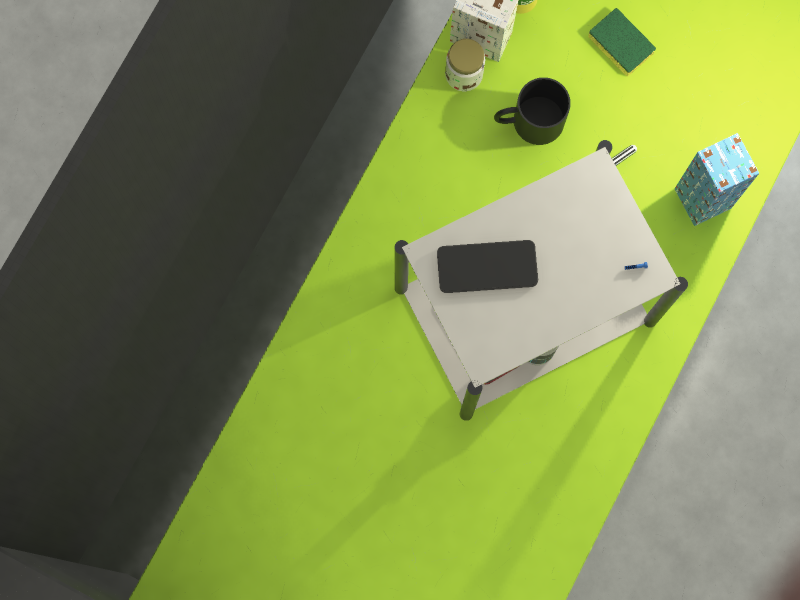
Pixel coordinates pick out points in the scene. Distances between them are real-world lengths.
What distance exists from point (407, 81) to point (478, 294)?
4.349 ft

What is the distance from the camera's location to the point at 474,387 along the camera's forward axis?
2410 millimetres

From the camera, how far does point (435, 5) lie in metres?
3.706

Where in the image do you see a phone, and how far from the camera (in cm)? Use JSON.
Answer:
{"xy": [487, 266], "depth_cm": 243.7}

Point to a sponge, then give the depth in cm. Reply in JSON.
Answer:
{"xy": [621, 42], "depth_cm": 280.0}

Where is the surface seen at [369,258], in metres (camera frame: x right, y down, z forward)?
(-0.050, -0.069, 2.752)

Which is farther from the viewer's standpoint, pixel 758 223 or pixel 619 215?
pixel 758 223

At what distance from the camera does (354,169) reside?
3.632 metres

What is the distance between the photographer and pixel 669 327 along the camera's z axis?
273.1 cm

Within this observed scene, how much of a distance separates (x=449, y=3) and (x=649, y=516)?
120.8 cm

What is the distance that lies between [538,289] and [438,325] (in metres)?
0.323

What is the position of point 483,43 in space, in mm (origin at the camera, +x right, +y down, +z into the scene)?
(139, -426, 2765)

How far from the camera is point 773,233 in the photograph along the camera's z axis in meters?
3.607

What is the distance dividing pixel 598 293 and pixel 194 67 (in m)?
0.685

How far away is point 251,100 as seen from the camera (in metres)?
2.912

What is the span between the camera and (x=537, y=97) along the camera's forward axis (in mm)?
2803

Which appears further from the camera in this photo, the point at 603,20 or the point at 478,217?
the point at 603,20

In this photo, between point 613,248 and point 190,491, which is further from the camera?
point 190,491

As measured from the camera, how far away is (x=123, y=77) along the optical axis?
2.210m
